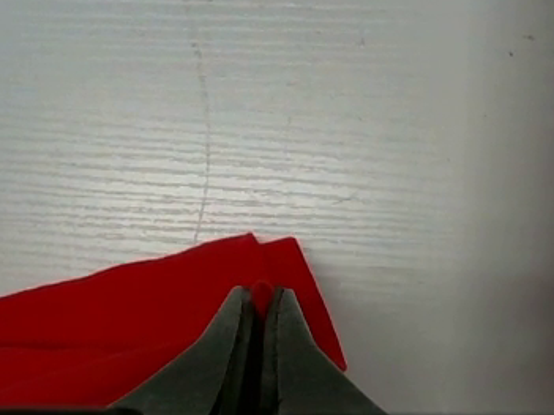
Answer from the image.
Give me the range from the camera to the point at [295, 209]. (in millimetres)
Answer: 232 millimetres
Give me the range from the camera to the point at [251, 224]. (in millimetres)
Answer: 232 millimetres
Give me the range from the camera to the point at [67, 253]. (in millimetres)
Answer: 231 millimetres
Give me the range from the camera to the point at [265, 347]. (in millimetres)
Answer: 104 millimetres
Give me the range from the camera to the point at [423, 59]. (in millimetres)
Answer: 238 millimetres
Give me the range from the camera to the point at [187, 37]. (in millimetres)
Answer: 239 millimetres
